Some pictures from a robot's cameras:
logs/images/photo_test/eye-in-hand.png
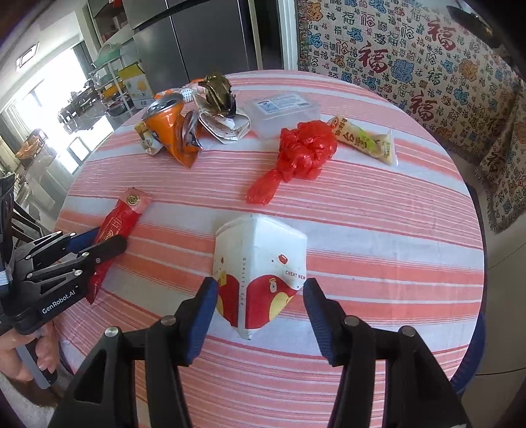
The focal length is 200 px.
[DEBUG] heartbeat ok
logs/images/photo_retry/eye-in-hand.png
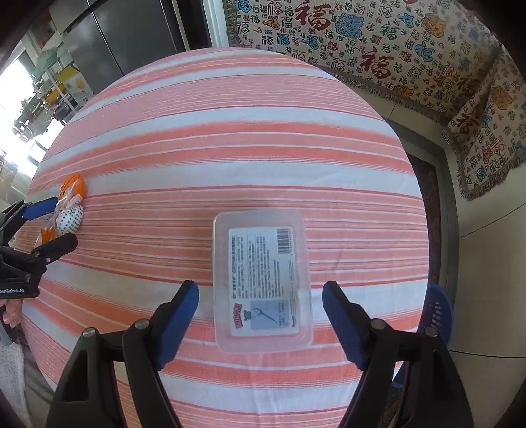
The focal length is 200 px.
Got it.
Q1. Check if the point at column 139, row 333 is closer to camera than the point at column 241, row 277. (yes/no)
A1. Yes.

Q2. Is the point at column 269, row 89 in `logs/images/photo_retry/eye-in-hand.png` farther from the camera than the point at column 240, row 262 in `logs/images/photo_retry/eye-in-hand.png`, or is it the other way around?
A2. point at column 269, row 89 in `logs/images/photo_retry/eye-in-hand.png`

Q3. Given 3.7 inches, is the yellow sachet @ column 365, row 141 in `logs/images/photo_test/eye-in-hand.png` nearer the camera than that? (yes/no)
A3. No.

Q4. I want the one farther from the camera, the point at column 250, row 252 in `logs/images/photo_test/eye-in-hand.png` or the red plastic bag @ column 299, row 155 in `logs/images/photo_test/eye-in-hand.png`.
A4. red plastic bag @ column 299, row 155 in `logs/images/photo_test/eye-in-hand.png`

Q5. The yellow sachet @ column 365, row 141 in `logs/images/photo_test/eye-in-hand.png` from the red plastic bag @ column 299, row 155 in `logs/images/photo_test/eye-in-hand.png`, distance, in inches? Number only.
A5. 3.6

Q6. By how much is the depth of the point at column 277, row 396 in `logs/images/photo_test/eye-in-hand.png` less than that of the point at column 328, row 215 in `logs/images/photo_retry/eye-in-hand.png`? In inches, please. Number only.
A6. 2.1

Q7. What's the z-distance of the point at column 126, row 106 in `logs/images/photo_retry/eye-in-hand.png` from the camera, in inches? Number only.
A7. 9.0

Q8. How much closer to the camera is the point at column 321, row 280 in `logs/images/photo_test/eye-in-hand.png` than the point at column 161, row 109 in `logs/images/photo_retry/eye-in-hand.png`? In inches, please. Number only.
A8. 2.6

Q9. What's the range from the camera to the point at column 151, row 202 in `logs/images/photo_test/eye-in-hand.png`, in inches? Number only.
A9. 8.1

